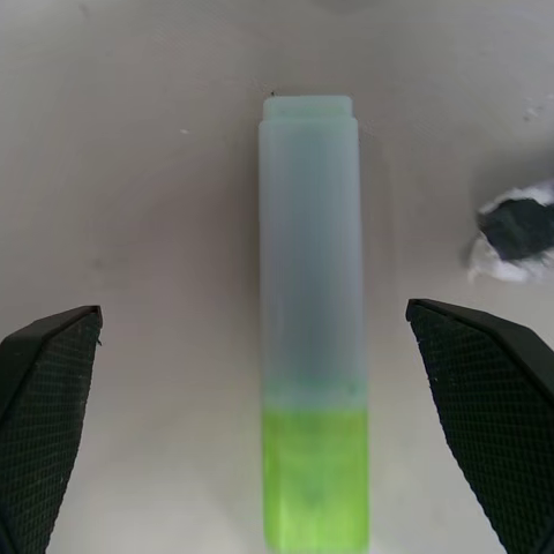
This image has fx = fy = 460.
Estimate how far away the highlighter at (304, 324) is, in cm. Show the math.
Physical span ≈ 2.4 cm
Edge pixels: (261, 325), (363, 324)
Span in the image = √((363 − 261)² + (325 − 324)²) = 102 px
Distance from the camera = focal length × physical span / span in the image = 460 × 2.4 / 102 = 10.8 cm
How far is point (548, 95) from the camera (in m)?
0.11
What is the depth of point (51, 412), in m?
0.07
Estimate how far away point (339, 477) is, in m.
0.10
